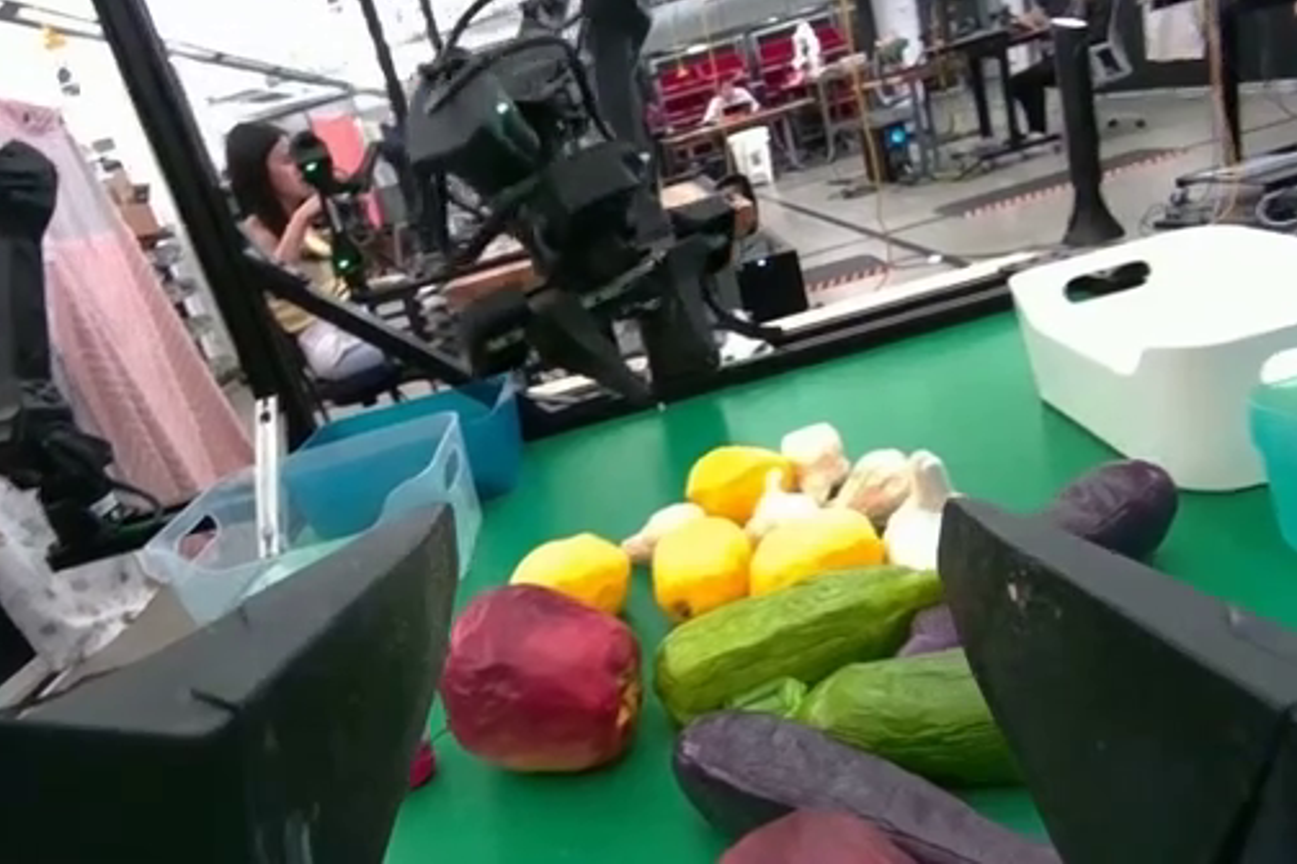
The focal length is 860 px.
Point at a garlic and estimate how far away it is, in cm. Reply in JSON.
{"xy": [813, 447], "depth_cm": 52.0}
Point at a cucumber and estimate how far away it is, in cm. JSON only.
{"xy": [790, 633], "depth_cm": 34.4}
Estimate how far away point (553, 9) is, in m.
0.622
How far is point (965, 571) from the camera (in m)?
0.101
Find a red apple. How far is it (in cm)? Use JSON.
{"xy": [540, 684], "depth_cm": 34.0}
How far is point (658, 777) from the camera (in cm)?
34.7
